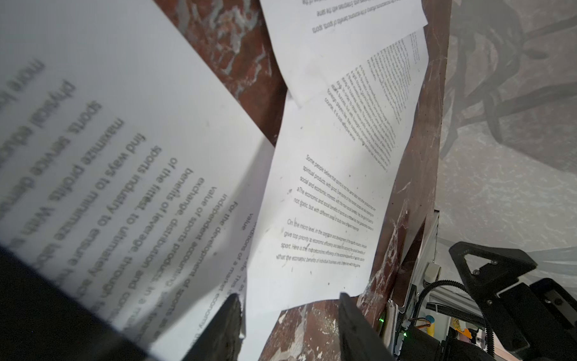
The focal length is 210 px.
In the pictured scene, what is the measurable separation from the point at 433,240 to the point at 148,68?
701 mm

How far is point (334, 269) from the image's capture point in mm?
183

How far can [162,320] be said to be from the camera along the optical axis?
83mm

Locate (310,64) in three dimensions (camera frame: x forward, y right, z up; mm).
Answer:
(121, 12, 61)

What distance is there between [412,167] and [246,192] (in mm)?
296

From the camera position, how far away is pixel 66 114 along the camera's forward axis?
0.06 m

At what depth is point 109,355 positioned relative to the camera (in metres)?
0.07

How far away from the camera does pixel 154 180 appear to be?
7.4 centimetres

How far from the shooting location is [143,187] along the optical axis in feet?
0.23

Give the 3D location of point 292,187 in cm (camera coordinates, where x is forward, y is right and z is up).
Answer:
(12.6, 0.2, -0.4)

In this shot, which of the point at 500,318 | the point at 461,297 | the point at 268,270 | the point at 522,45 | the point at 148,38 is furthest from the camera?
the point at 461,297

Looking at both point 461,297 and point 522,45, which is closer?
point 522,45

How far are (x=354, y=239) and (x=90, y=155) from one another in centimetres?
19.6

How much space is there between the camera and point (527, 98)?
14.34 inches

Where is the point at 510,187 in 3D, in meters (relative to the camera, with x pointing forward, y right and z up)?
(0.440, 0.459, -0.014)

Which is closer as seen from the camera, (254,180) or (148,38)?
(148,38)

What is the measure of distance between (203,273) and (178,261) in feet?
0.04

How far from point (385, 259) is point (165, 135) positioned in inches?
11.81

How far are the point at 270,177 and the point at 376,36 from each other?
0.15 meters

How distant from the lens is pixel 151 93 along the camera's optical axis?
6.9 centimetres

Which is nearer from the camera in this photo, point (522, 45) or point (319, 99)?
point (319, 99)

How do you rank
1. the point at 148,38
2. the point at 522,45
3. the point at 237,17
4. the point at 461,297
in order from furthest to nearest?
the point at 461,297 → the point at 522,45 → the point at 237,17 → the point at 148,38

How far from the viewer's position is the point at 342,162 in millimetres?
163
